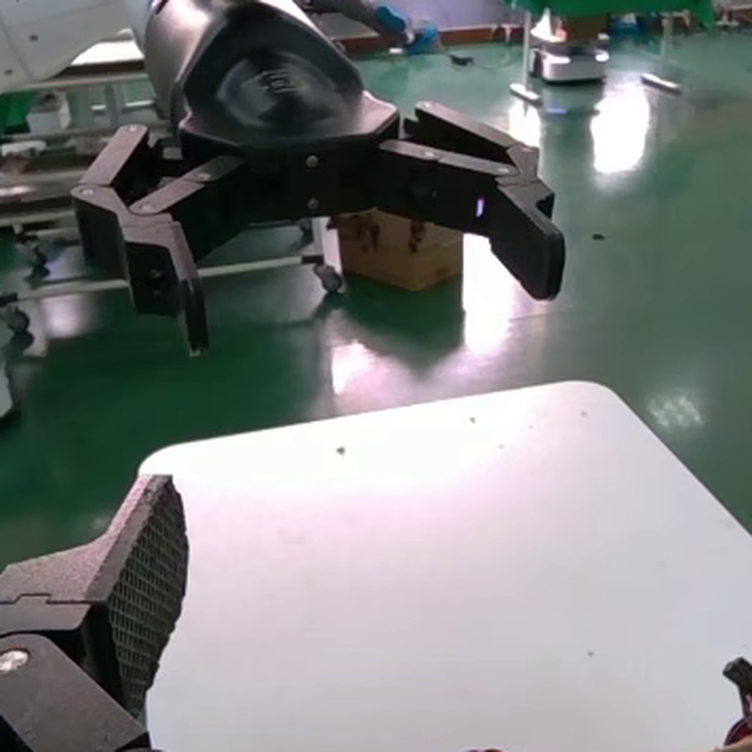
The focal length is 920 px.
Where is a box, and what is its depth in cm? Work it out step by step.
Pixel: (405, 253)
Opposite edges: (340, 238), (463, 267)
Size in pixels = √((463 - 340)² + (267 - 238)²) = 126 px
Actual size ≈ 45.3 cm
Depth = focal length · actual size / size in pixels = 920 · 45.3 / 126 = 330.8 cm
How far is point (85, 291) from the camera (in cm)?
324.1
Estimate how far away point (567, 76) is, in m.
6.030
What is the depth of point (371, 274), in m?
3.272
